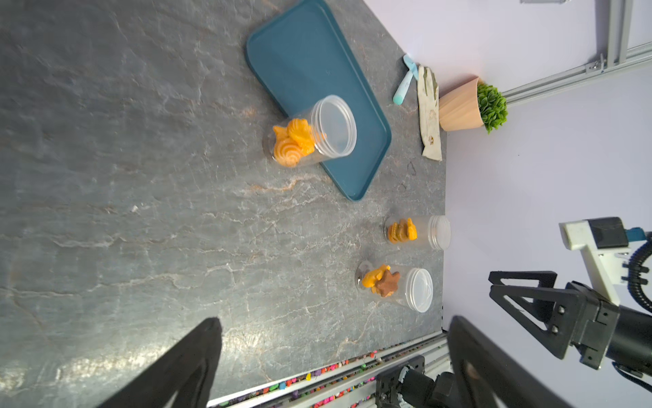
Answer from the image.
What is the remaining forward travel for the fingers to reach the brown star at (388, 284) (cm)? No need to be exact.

24 centimetres

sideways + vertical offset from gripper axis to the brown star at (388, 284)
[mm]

105 millimetres to the right, then 216 millimetres down

